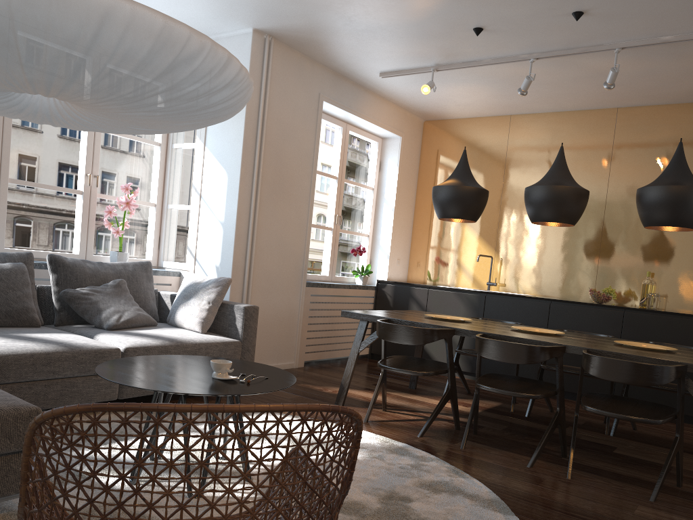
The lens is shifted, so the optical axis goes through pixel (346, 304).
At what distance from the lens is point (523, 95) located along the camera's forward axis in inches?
191

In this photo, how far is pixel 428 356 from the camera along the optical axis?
620cm

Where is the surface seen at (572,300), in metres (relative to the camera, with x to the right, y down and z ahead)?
(2.19, -0.05, 5.79)

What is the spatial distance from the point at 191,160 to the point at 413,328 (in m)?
50.0

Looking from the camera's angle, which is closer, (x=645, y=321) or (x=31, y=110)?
(x=31, y=110)

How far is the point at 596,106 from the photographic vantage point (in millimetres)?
5846

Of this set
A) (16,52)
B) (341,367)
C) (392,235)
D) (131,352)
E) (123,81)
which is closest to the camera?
(16,52)

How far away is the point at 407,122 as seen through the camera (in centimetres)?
676

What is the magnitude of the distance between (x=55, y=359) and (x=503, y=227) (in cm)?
478

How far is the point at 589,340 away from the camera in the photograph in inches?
152

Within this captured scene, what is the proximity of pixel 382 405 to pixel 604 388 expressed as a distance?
2.22m

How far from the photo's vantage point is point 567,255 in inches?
239

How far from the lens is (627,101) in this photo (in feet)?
18.4

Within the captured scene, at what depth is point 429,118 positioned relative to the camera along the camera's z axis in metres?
6.89

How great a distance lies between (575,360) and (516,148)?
242cm

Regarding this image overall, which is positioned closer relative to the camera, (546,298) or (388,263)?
(546,298)

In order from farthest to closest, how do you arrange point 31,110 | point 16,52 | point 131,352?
point 131,352, point 31,110, point 16,52

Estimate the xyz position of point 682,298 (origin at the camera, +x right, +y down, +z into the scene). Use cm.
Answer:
(308, -6, 548)

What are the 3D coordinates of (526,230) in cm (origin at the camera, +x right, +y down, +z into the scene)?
(191, -79, 632)

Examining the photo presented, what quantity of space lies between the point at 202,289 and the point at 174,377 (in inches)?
75.5

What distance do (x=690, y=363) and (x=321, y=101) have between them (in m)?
3.81

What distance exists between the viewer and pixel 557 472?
323 centimetres

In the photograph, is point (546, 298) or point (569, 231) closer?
point (546, 298)
